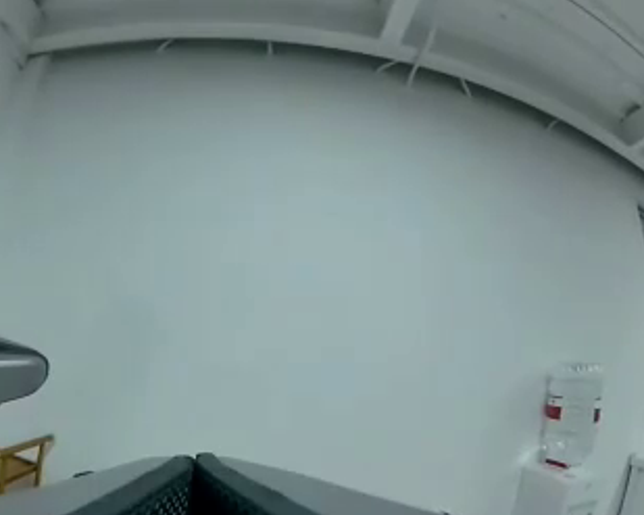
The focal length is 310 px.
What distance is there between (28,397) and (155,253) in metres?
0.885

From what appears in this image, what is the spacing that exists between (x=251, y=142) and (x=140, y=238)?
2.278 ft

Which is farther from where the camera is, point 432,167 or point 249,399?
point 432,167

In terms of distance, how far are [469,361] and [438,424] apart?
1.027 ft

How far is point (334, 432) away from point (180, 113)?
64.51 inches

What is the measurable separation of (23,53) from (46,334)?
5.811ft

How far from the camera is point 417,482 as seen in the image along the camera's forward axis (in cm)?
125.4

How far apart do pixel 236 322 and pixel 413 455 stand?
96.1 centimetres

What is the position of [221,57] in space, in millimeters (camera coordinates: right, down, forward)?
(-473, -1139, 1599)

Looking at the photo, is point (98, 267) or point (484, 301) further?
point (484, 301)

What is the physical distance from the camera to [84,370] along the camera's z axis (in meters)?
0.984

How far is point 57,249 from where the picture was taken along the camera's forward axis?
1082mm

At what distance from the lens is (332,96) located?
1681mm

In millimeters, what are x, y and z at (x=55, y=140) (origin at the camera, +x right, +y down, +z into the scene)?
(-1307, -677, 1213)

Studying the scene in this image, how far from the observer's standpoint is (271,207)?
140.5cm

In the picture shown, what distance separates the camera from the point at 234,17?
147.1 cm

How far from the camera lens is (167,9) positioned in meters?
1.419

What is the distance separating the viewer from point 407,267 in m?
1.500

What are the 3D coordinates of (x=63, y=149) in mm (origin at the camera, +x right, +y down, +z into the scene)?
(-1243, -614, 1215)

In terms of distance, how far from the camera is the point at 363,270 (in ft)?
4.716

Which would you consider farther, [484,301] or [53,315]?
[484,301]
